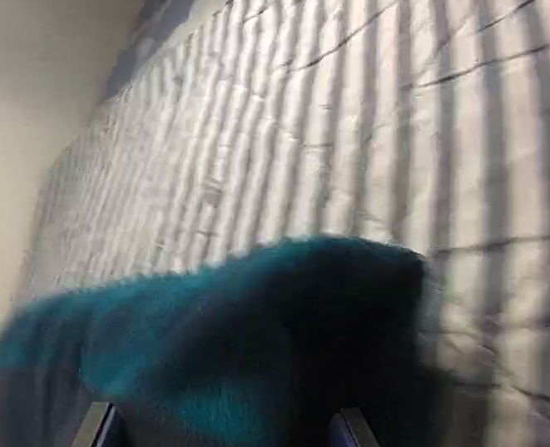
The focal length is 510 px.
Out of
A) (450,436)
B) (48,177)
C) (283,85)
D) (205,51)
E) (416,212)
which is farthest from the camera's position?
(48,177)

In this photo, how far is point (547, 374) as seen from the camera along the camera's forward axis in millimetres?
127

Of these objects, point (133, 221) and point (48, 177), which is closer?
point (133, 221)

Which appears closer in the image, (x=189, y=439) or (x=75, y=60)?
(x=189, y=439)

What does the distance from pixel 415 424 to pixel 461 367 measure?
2.3cm

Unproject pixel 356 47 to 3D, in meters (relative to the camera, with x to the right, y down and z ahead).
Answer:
(0.045, -0.094, 0.261)

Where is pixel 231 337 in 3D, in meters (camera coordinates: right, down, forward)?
(-0.010, 0.026, 0.116)

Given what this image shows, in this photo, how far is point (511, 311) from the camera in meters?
0.14

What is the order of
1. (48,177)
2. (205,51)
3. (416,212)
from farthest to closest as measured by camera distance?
(48,177)
(205,51)
(416,212)

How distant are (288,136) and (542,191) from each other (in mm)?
151

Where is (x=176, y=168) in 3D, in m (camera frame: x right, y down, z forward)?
(-0.071, -0.041, 0.370)

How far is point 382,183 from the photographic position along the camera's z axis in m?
0.21

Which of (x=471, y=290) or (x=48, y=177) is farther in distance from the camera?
(x=48, y=177)

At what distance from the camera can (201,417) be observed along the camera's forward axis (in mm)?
107

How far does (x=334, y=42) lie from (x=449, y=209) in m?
0.14

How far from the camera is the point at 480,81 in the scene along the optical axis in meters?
0.19

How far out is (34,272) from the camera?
1.878ft

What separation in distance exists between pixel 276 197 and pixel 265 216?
0.01m

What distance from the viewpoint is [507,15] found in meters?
0.19

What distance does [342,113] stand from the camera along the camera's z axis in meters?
0.25

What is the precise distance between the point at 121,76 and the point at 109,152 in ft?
0.78

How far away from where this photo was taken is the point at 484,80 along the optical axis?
0.616ft

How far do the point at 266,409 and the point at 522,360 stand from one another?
8.0 cm
